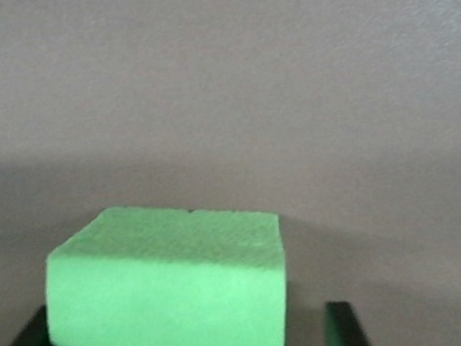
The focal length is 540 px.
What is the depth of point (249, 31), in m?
0.181
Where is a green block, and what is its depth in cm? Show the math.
Location: (166, 297)
Endpoints: (50, 330), (283, 330)
Apparent size = 283 − 50 = 233 px
Physical size ≈ 5.6 cm
Distance from the camera = focal length × physical size ÷ apparent size = 540 × 5.6 ÷ 233 = 13.0 cm
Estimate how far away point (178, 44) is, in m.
0.182
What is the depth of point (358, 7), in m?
0.178
